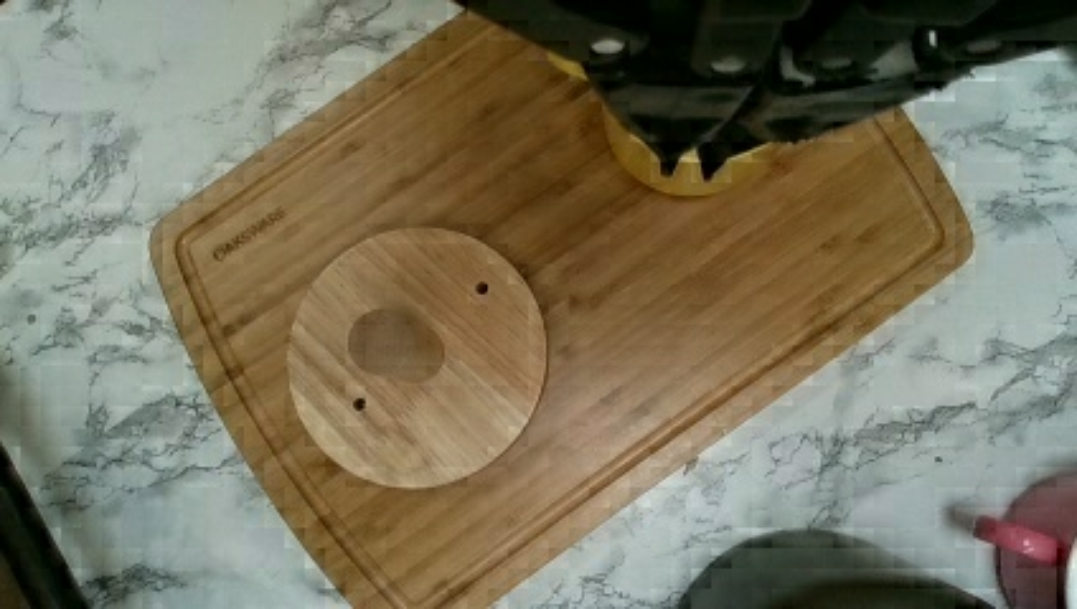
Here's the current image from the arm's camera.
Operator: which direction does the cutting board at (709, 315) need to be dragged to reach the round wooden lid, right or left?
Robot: Left
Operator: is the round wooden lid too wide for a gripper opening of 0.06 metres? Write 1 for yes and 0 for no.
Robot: 1
